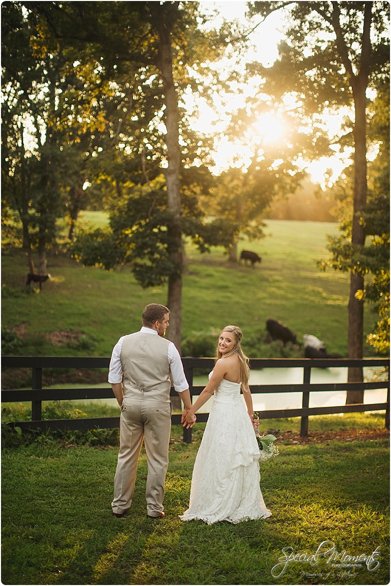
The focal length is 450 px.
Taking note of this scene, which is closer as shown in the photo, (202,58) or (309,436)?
(309,436)

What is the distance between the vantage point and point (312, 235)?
2206 inches

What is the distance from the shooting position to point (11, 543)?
4.08m

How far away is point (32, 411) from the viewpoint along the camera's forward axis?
6.59 metres

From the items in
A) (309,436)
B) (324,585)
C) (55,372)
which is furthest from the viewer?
(55,372)

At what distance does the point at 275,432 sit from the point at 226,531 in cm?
461

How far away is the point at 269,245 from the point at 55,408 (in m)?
40.7

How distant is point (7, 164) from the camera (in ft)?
67.8

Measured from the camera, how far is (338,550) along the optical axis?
13.8ft

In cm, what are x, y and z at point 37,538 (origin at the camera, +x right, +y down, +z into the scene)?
(-145, 226, 418)

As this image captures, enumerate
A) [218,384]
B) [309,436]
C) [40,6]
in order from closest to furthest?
[218,384], [309,436], [40,6]

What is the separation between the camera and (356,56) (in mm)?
12406

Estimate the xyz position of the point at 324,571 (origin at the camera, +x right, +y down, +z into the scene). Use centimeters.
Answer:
(111, 240, 391)

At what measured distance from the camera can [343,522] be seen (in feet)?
15.6

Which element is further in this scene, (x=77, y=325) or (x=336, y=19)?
(x=77, y=325)

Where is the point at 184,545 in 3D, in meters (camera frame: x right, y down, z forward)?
(-0.10, 2.29, 4.11)

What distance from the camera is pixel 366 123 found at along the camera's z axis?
48.4 ft

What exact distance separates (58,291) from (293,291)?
1585 cm

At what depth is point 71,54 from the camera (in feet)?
39.1

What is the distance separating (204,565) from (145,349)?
78.1 inches

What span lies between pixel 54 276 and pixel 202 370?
13.8 meters

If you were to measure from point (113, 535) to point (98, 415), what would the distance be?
5547 mm
